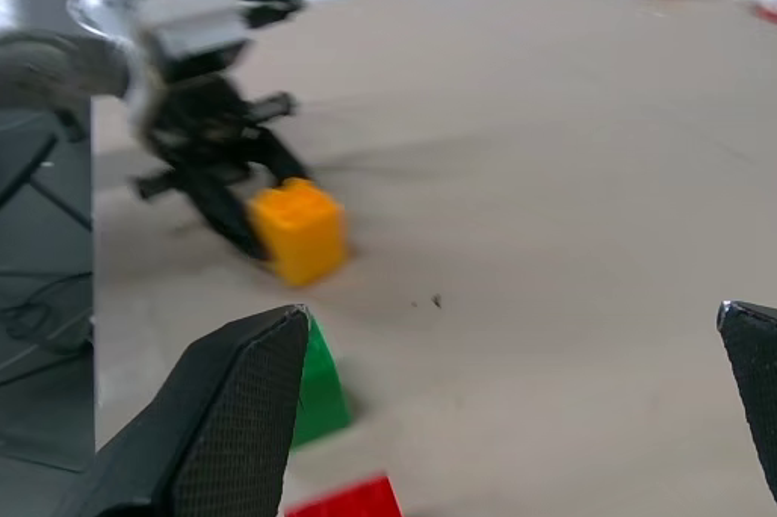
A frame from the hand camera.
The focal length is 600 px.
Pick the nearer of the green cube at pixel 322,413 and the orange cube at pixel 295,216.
The green cube
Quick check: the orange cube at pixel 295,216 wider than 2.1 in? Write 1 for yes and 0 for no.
0
